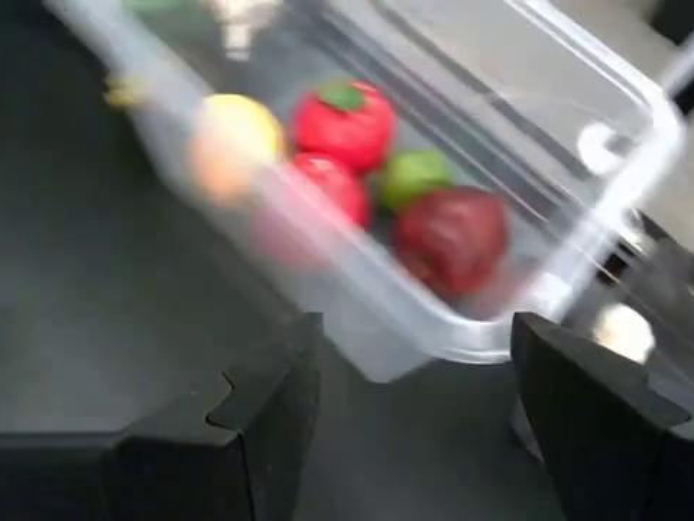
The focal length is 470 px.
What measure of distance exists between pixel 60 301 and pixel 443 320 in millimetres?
237

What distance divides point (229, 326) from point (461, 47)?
21.9cm

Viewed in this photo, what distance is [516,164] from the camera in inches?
13.75

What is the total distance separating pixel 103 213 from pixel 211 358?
0.394 ft

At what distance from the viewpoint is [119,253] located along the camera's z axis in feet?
0.990

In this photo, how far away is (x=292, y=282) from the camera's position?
0.276m

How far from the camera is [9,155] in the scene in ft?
1.057

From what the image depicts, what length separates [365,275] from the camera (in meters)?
0.156

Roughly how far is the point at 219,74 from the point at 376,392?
269 millimetres

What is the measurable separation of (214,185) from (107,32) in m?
0.098

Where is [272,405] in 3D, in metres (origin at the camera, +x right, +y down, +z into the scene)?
(-0.011, 0.021, 0.071)

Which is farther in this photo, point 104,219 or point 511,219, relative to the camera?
point 511,219

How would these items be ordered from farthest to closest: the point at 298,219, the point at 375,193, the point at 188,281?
1. the point at 375,193
2. the point at 188,281
3. the point at 298,219

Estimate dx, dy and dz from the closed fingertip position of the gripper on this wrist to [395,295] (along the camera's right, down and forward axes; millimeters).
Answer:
(-4, -6, 45)

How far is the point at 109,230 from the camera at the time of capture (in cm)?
30.8

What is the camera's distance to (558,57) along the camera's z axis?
9.38 inches

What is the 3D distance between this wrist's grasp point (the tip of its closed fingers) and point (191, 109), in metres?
0.123

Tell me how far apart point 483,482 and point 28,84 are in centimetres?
40.5

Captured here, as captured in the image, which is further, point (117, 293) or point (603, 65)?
point (117, 293)

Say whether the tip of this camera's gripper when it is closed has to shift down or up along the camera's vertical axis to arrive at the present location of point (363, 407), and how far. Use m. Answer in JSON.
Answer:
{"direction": "down", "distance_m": 0.069}

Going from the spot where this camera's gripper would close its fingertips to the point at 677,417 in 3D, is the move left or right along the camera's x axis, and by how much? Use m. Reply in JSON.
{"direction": "right", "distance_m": 0.023}

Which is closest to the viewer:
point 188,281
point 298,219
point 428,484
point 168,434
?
point 168,434

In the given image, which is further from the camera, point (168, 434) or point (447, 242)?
point (447, 242)

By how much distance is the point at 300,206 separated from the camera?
6.47 inches

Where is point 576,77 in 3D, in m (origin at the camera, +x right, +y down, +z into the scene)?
(0.121, -0.096, 0.238)

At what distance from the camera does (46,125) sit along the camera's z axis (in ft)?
1.106

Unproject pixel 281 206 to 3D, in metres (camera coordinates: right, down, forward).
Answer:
(-0.022, -0.019, 0.165)
